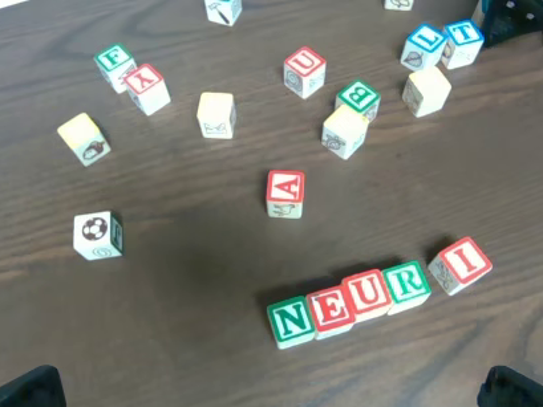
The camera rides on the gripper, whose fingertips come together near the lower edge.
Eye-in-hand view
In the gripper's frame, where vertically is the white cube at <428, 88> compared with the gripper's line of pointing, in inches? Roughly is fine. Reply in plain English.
In the wrist view, the vertical jog that puts the tool tip in line with the white cube at <428, 88> is 1 in up.
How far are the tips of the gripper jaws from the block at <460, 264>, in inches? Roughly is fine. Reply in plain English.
From the fingertips, the distance to the block at <460, 264> comes to 11 in.
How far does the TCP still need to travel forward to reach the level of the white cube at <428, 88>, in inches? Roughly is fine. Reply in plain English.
In the gripper's forward direction, the gap from the tips to the white cube at <428, 88> measures 13 in.
